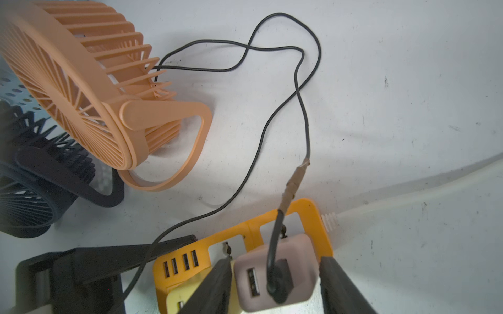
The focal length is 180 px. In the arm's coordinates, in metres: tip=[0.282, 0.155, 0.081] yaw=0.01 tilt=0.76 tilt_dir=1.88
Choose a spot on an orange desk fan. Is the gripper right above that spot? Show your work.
Orange desk fan: at (81, 89)
Spot straight below the gripper: (270, 264)
Gap right in the image ~ -0.117 m
Gap up in the image ~ 0.097 m
Image right, in the arm's axes = (cos(yaw), sin(yaw)) = (cos(0.01), sin(0.01)) = (1.000, 0.010)
Image up, in the arm's axes = (-sin(yaw), cos(yaw)) = (-0.010, 1.000)
Move = gap right * image right + gap up * image up = -0.117 * (1.000, 0.010) + 0.097 * (-0.010, 1.000) = (-0.118, 0.096) m
Target = tip + move = (0.282, 0.155) + (-0.118, 0.096) = (0.164, 0.251) m
Distance to move = sqrt((-0.118)**2 + 0.096**2) = 0.152 m
Lined up (within 0.02 m)? 0.152 >= 0.02, so no
